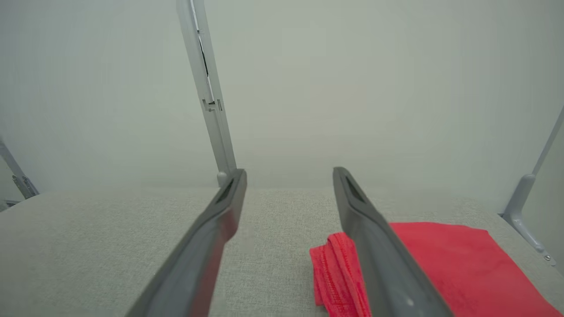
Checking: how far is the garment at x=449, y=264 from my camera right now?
From where the picture was taken, the garment at x=449, y=264 is about 199 millimeters away.
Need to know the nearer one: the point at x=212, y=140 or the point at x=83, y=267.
Between the point at x=212, y=140 and the point at x=83, y=267, the one closer to the camera is the point at x=83, y=267.
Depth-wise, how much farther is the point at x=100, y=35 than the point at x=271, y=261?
The difference in camera distance, the point at x=100, y=35 minus the point at x=271, y=261, is 342 millimeters.
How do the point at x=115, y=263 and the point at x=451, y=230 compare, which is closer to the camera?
Weighing the point at x=115, y=263 against the point at x=451, y=230 for camera distance, the nearer is the point at x=451, y=230.
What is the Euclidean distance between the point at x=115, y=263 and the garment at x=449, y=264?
Going straight from the point at x=115, y=263 to the garment at x=449, y=264 covers 420 millimeters.
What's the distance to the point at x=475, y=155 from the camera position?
In this image, the depth of the point at x=475, y=155 is roughly 638 millimeters.
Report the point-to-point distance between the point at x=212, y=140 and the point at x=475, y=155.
The point at x=475, y=155 lies at a distance from the point at x=212, y=140 of about 837 millimeters.
